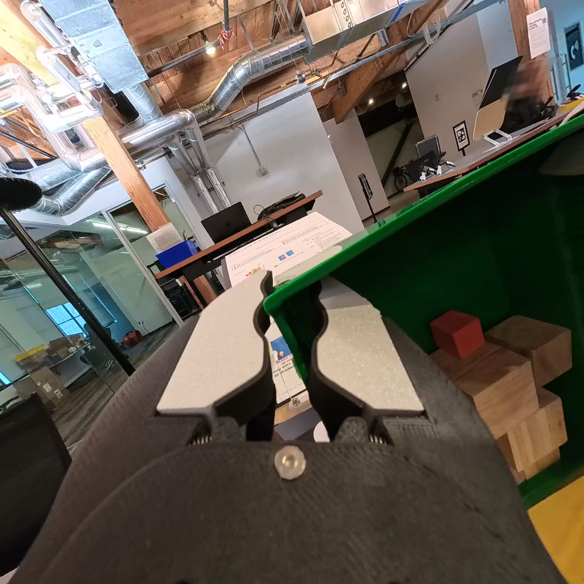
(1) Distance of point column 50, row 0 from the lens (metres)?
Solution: 1.251 m.
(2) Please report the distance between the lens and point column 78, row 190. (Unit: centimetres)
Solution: 293.8 cm.
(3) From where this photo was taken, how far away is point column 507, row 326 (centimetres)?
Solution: 21.0 cm.
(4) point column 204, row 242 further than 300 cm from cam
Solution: Yes.
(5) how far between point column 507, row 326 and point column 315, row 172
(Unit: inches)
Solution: 193.7 in.
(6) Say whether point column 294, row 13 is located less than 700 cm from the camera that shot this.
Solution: Yes.
